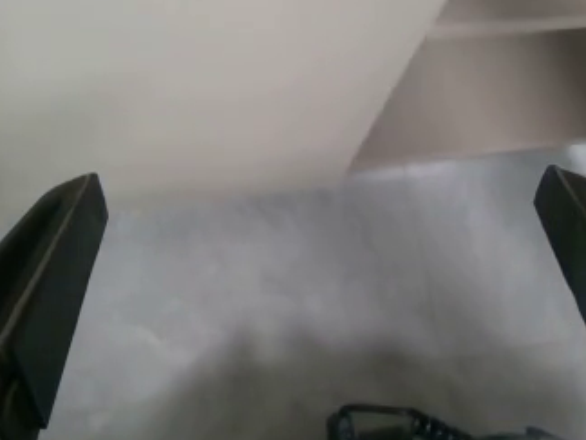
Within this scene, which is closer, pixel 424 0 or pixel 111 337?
pixel 424 0

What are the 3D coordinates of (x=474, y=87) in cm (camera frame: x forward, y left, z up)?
(78.9, -24.2, 17.6)

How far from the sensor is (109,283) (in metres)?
0.778

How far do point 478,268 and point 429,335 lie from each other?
0.399ft

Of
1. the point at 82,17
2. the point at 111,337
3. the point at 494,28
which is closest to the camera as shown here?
the point at 82,17

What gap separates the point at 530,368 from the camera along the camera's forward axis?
82.3 centimetres

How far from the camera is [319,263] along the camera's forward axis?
0.821m

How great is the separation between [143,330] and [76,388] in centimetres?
10.9

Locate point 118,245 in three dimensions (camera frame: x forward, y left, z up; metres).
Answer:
(0.789, 0.235, -0.034)

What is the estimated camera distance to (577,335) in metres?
0.841

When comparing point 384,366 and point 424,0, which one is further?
point 384,366

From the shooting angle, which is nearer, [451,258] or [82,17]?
[82,17]

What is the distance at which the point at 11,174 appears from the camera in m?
0.536

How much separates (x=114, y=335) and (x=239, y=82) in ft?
1.518

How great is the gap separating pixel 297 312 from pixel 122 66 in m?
0.492

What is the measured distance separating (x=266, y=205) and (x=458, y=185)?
0.935 feet

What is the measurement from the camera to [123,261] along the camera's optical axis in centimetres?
78.6

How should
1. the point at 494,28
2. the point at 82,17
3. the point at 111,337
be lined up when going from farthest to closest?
the point at 111,337 > the point at 494,28 > the point at 82,17

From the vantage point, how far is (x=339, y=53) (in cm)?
41.1

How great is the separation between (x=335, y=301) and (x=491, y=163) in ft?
1.043

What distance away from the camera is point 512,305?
0.840 m

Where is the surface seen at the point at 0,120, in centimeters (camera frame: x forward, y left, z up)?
(42.7, 21.5, 7.3)

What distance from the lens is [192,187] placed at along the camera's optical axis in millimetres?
670
